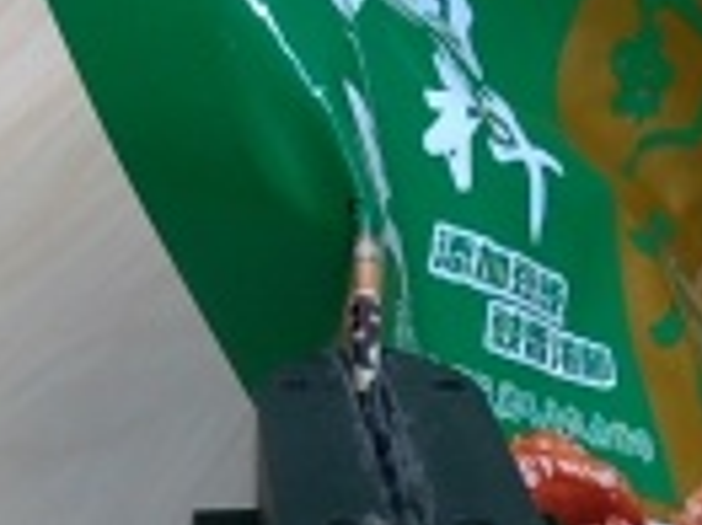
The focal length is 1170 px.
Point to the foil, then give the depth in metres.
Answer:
[543, 88], 0.175 metres

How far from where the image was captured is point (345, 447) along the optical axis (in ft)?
0.301

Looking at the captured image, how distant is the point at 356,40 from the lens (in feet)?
0.458

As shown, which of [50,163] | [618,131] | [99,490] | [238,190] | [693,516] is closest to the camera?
[238,190]

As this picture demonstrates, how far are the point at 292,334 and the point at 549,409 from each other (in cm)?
3.6

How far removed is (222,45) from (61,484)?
12.7 centimetres

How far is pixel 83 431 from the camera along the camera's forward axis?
231 millimetres

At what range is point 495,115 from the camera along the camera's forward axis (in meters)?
0.163

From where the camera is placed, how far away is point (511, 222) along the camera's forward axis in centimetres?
15.7

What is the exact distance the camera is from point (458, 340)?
0.141m

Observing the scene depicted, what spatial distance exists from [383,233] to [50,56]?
213mm

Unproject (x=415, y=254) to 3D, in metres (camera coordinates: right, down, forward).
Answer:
(0.007, -0.001, 0.139)

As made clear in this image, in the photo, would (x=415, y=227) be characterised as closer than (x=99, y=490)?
Yes

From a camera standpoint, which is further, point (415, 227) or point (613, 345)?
point (613, 345)

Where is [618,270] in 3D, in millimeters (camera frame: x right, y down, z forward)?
(38, 2, 171)

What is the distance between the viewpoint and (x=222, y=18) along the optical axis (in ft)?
0.397

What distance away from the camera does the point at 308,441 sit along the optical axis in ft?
0.302

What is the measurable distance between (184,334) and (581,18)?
0.117 m
